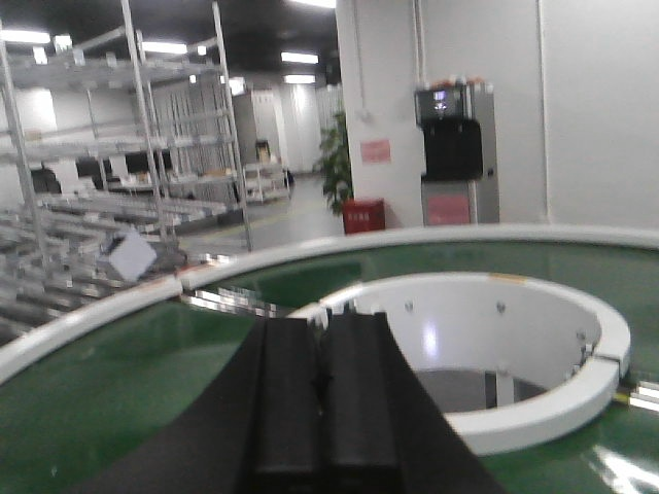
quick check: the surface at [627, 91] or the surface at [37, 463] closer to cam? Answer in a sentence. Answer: That's the surface at [37, 463].
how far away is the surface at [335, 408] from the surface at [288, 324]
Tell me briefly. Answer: 31 millimetres or so.
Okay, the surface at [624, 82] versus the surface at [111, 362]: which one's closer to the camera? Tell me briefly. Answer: Closer: the surface at [111, 362]
